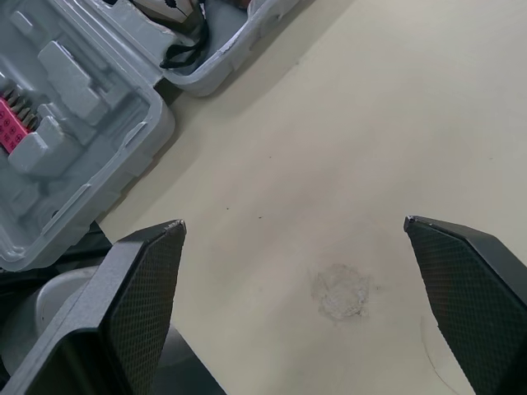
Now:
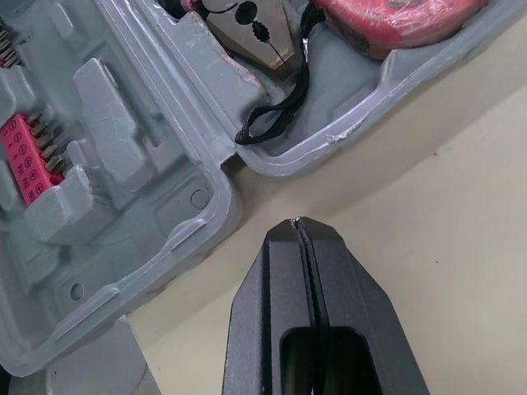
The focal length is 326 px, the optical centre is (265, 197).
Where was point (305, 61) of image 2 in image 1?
[204, 18]
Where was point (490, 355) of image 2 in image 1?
[343, 172]
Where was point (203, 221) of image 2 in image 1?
[145, 122]
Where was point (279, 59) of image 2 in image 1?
[184, 15]
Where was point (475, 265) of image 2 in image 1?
[329, 122]
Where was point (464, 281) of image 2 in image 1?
[324, 133]
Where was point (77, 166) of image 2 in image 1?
[48, 116]
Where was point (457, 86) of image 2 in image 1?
[304, 19]
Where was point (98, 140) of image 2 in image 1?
[62, 94]
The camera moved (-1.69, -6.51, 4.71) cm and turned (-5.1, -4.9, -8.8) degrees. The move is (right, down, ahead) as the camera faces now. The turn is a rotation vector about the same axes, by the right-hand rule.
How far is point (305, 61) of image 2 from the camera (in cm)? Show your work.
Same point in image 1: (204, 18)
Lens distortion: small
With the camera's turn undone = (204, 18) rotated by (5.1, 4.9, 8.8) degrees = (261, -25)
Parallax in y = -25 - 61 = -86 px
Pixels from centre = -25 - 197 = -222 px
Depth = (focal length * move down - pixels from centre * move ahead) / parallax = (326 * (-6.51) - (-222) * 4.71) / (-86) = (-2122.26 - (-1045.62)) / (-86) = -1076.64 / (-86) = 12.5 cm
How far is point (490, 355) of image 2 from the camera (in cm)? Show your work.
Same point in image 1: (343, 172)
Lens distortion: small
With the camera's turn undone = (343, 172) rotated by (5.1, 4.9, 8.8) degrees = (379, 157)
Parallax in y = 157 - 355 = -198 px
Pixels from centre = 157 - 197 = -40 px
Depth = (focal length * move down - pixels from centre * move ahead) / parallax = (326 * (-6.51) - (-40) * 4.71) / (-198) = (-2122.26 - (-188.4)) / (-198) = -1933.86 / (-198) = 9.8 cm
